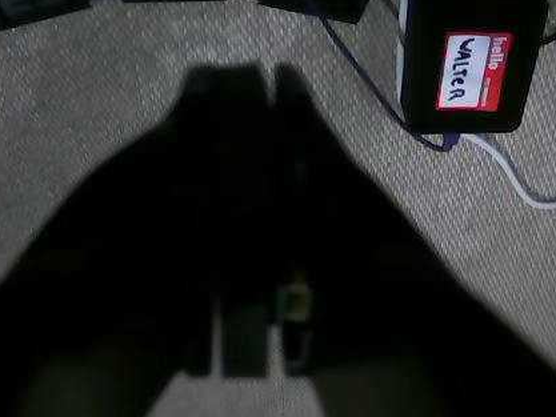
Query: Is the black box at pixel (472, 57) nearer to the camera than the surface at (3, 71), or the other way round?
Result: black box at pixel (472, 57)
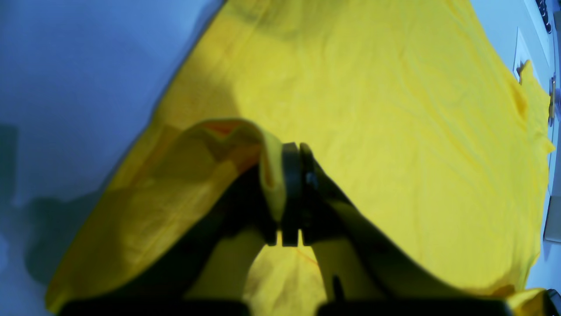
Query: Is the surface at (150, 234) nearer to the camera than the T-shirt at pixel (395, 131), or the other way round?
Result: surface at (150, 234)
